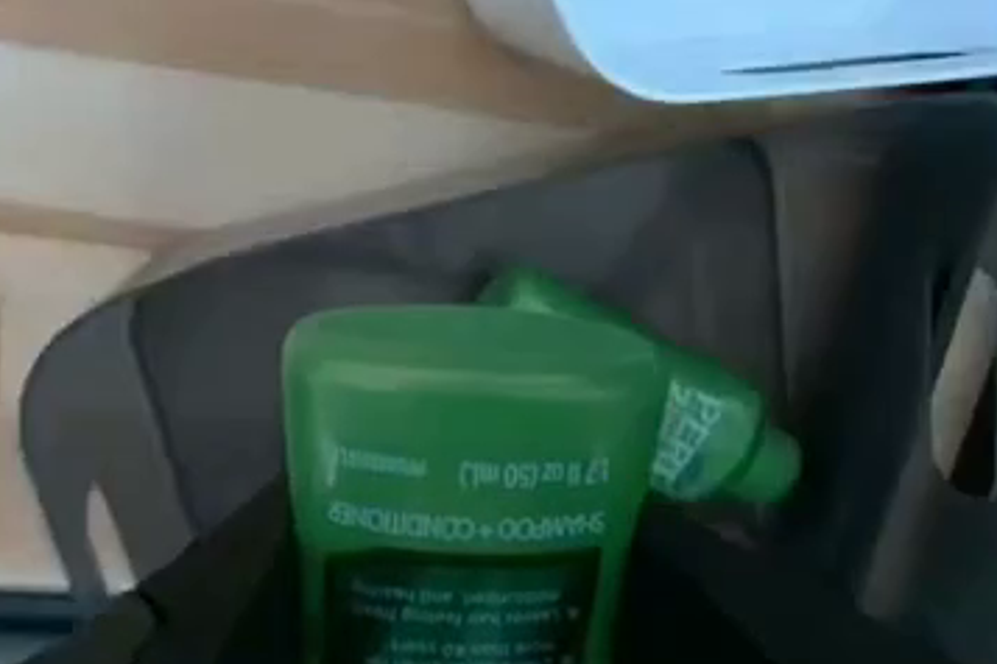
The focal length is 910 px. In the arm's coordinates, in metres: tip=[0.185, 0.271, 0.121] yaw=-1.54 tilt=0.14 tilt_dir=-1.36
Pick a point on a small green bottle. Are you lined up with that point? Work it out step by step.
Small green bottle: pixel (462, 553)
Where the gripper would land: (453, 514)
Gap right in the image ≈ -0.006 m
Gap up in the image ≈ 0.011 m (measured in the arm's xy plane; from this camera angle, the point appears below the landing spot)
Image right, in the arm's axes = (cos(yaw), sin(yaw)) = (cos(-1.54), sin(-1.54)) = (0.031, -1.000)
Image up, in the arm's axes = (-sin(yaw), cos(yaw)) = (1.000, 0.031)
Move = gap right × image right + gap up × image up = -0.006 × (0.031, -1.000) + 0.011 × (1.000, 0.031) = (0.011, 0.006) m
Target = tip + move = (0.185, 0.271) + (0.011, 0.006) = (0.196, 0.277) m
Distance to move = √(0.011² + 0.006²) = 0.013 m
Lined up (within 0.02 m)? 0.013 < 0.02, so yes
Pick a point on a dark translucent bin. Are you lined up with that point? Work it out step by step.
Dark translucent bin: pixel (922, 414)
Where the gripper would land: (453, 514)
Gap right in the image ≈ 0.159 m
Gap up in the image ≈ -0.042 m (measured in the arm's xy plane; from this camera angle, the point appears above the landing spot)
Image right, in the arm's axes = (cos(yaw), sin(yaw)) = (cos(-1.54), sin(-1.54)) = (0.031, -1.000)
Image up, in the arm's axes = (-sin(yaw), cos(yaw)) = (1.000, 0.031)
Move = gap right × image right + gap up × image up = 0.159 × (0.031, -1.000) + (-0.042) × (1.000, 0.031) = (-0.037, -0.160) m
Target = tip + move = (0.185, 0.271) + (-0.037, -0.160) = (0.148, 0.111) m
Distance to move = √((-0.037)² + (-0.160)²) = 0.164 m
Lined up (within 0.02 m)? 0.164 ≥ 0.02, so no
